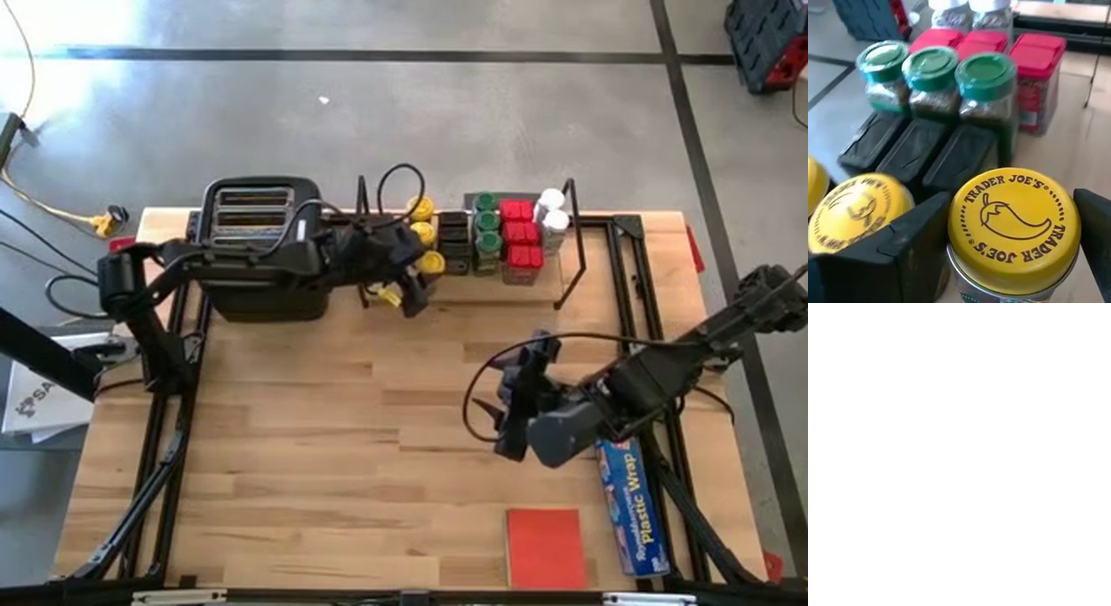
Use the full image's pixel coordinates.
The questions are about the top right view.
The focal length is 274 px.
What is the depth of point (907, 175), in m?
0.178
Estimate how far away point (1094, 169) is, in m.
0.317
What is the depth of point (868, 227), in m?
0.126
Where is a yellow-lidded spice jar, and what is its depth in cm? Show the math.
Location: (1014, 222)
Edges: (948, 235), (1081, 235)
Size in pixels = 1081 - 948 = 133 px
Physical size ~ 4.1 cm
Distance = focal length * physical size / size in pixels = 274 * 4.1 / 133 = 8.4 cm
